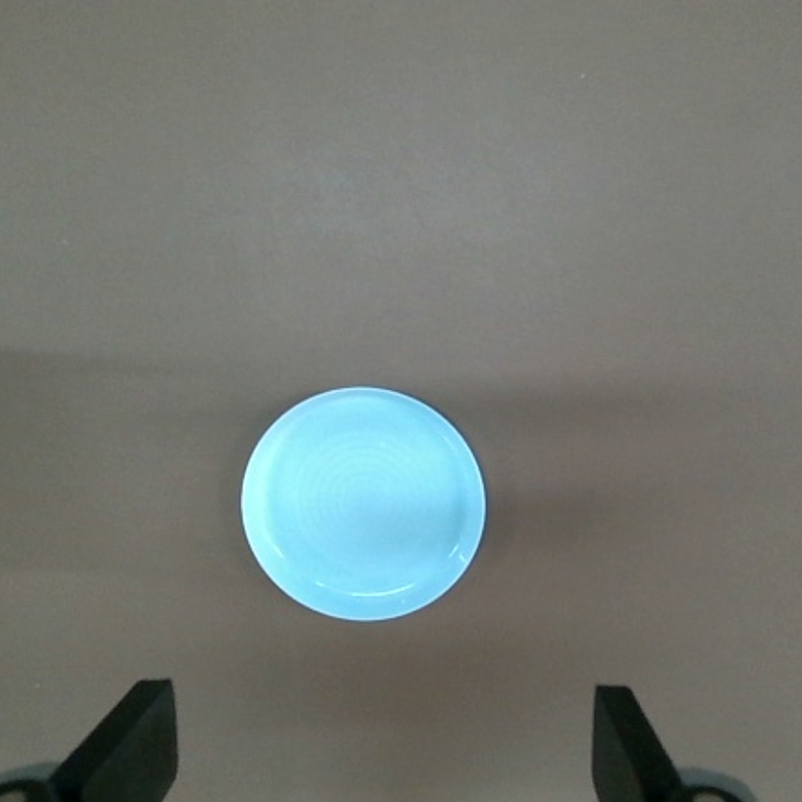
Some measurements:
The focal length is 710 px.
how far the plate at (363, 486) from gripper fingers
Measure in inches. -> 15.6 in
